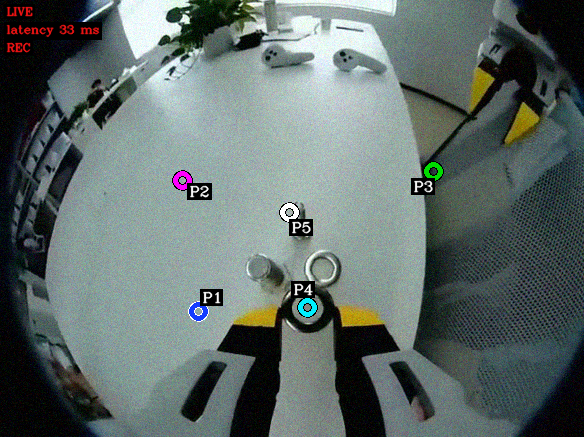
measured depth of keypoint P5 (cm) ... 21
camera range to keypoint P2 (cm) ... 24
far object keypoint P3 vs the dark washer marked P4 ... keypoint P3
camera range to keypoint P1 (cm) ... 17
